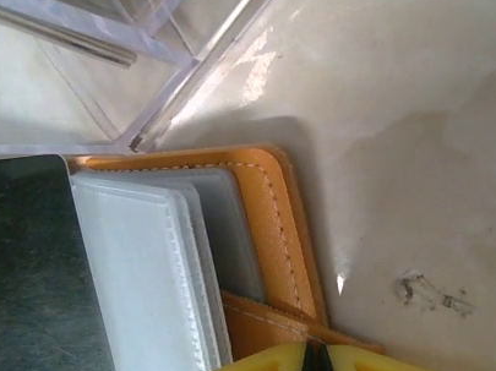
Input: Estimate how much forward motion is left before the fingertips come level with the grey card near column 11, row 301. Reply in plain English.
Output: The remaining forward travel before the fingers are even with the grey card near column 11, row 301 is 3.0 cm.
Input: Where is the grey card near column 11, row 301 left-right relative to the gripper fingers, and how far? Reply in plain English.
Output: The side-to-side move that centers the gripper on the grey card near column 11, row 301 is 8.0 cm to the left.
